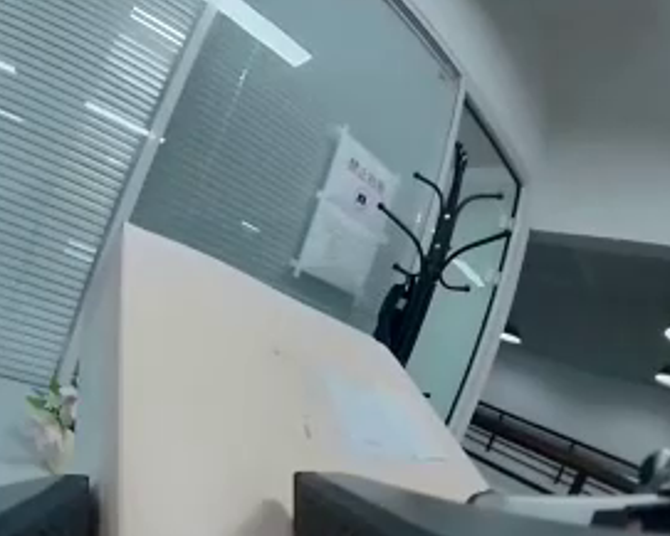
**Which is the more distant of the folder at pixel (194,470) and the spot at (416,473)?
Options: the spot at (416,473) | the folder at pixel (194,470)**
the spot at (416,473)

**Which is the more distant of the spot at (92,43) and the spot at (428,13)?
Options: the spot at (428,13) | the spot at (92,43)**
the spot at (428,13)

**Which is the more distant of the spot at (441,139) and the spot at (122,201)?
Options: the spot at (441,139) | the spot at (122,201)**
the spot at (441,139)

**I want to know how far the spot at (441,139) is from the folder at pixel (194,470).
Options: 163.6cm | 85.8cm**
163.6cm

